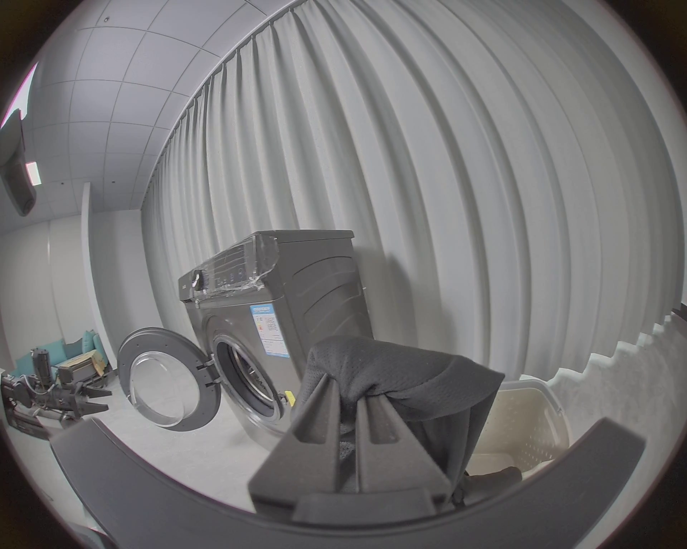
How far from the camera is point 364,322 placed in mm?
635

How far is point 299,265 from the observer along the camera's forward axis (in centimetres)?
39.2

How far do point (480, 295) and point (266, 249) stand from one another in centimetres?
74.0

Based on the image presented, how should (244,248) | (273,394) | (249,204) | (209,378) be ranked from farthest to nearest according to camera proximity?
(249,204)
(209,378)
(273,394)
(244,248)

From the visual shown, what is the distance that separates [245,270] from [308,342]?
193 mm

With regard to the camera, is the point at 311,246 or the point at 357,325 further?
the point at 357,325

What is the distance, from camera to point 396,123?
66.2 cm

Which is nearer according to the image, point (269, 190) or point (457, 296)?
point (457, 296)

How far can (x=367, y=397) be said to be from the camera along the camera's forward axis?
70 mm

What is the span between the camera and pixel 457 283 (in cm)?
67.9

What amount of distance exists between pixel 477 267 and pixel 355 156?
0.704m

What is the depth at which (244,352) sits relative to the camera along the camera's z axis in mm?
426

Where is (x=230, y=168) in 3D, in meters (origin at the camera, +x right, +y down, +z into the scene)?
(-0.799, -0.739, 1.070)

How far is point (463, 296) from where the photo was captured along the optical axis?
2.195 ft

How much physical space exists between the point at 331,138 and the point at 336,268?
63.7 centimetres

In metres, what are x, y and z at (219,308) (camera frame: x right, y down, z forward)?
(-0.321, 0.090, 0.421)

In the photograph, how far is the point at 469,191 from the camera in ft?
1.933

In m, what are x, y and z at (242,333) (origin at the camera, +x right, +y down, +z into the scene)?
(-0.242, 0.141, 0.395)

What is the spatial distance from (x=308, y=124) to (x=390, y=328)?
112.2cm

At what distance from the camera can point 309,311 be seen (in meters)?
0.395

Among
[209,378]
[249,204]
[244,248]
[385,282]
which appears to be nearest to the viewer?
[244,248]

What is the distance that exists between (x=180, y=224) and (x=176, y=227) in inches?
5.69

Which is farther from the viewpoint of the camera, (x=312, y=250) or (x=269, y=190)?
(x=269, y=190)
